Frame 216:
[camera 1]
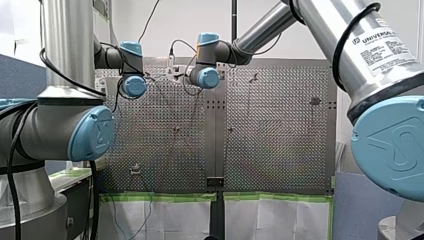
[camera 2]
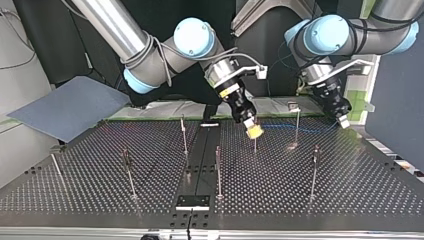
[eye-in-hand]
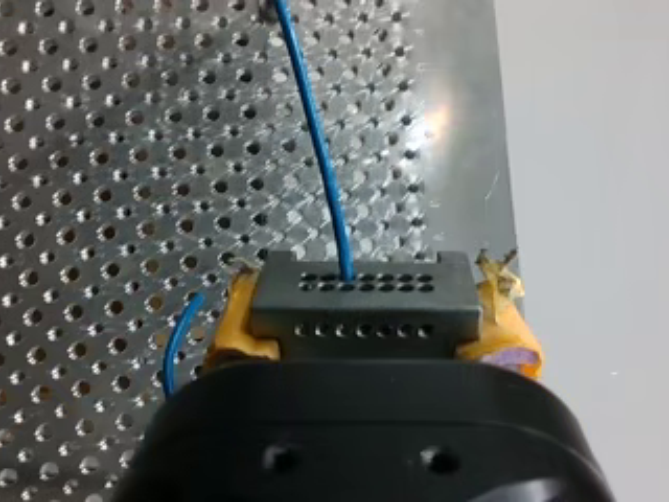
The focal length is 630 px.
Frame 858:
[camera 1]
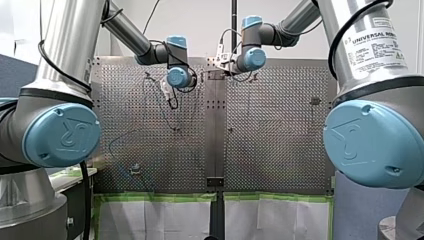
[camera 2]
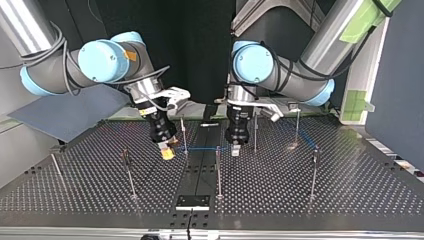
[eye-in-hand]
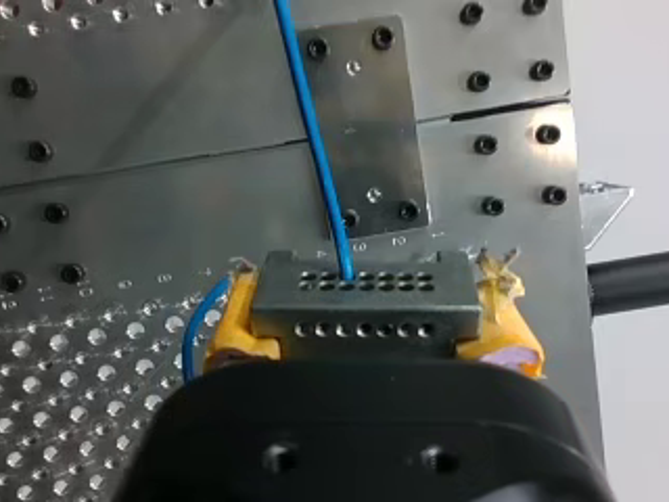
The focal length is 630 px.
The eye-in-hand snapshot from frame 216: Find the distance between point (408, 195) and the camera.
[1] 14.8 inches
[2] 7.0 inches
1

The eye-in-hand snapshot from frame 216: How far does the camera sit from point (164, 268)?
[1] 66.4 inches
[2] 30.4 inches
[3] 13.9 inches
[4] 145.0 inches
3

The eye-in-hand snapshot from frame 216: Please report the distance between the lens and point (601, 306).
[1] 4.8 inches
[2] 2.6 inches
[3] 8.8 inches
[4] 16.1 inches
4

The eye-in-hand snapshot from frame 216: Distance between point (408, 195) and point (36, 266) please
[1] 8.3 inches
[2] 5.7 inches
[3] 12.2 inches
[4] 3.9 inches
1

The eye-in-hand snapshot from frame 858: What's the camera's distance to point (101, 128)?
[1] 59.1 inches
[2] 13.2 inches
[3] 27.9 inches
2

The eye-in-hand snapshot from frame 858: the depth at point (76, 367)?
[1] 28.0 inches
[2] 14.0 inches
2

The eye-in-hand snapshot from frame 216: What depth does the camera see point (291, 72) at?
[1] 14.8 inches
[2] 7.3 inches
1

